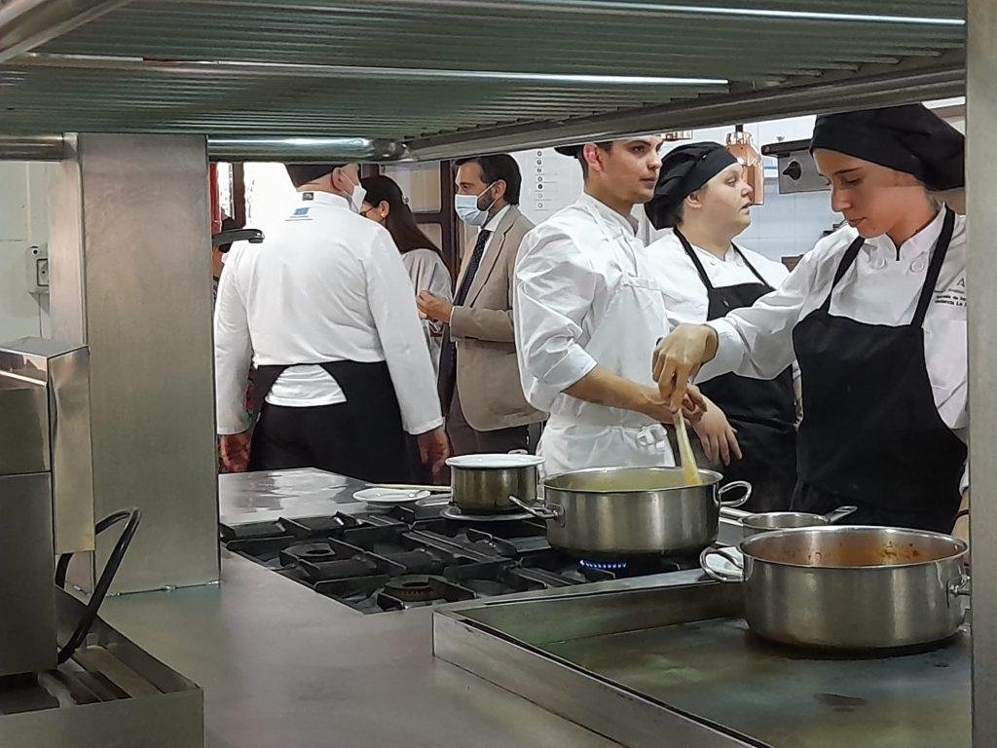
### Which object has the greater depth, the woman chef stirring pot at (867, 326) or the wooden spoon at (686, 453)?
The farther one is the woman chef stirring pot.

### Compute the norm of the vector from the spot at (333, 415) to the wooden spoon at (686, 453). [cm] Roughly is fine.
~263 cm

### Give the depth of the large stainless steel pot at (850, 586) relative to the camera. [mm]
The camera is 2721 mm from the large stainless steel pot at (850, 586).

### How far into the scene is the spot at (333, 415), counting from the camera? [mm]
Roughly 6272 mm.

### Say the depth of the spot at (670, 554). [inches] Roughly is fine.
Looks like 126 in.

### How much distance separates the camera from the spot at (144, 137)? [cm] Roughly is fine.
That's 327 cm.

